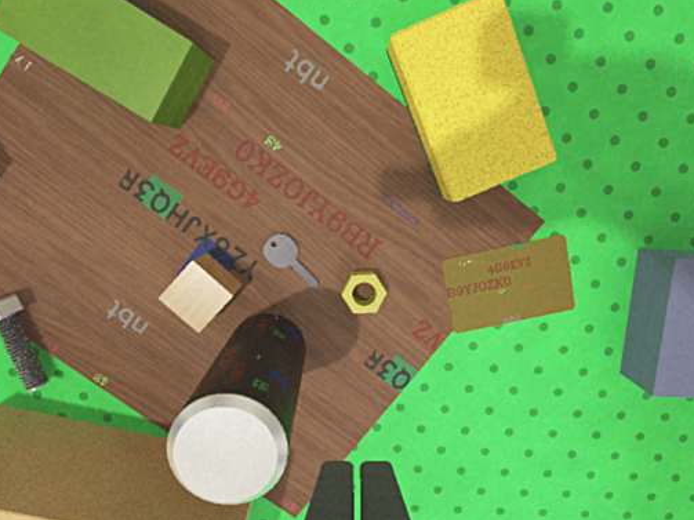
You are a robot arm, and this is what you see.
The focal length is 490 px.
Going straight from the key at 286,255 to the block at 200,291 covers 6.0cm.
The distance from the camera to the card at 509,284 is 33.8cm.
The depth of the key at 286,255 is 32.9cm.
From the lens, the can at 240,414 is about 20.9cm away.
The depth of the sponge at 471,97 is 28.6cm.
